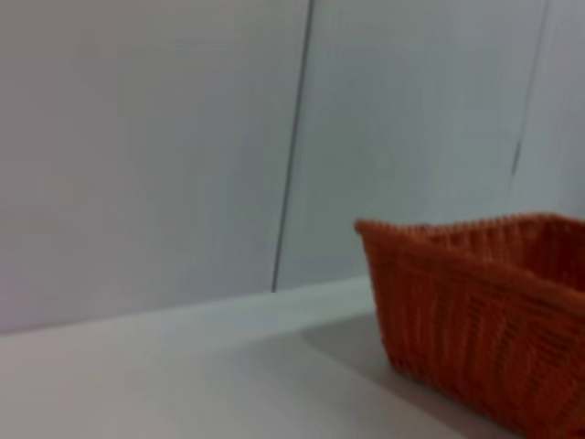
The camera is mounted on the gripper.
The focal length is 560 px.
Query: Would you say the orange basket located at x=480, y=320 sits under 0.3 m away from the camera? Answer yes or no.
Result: no
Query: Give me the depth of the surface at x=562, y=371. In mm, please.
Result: 343 mm
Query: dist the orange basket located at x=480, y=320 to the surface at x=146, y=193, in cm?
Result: 26.1 cm
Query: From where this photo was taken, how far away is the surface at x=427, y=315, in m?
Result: 0.404 m
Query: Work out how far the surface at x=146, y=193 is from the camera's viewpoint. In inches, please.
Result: 17.1 in
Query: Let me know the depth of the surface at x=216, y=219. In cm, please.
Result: 48.3 cm
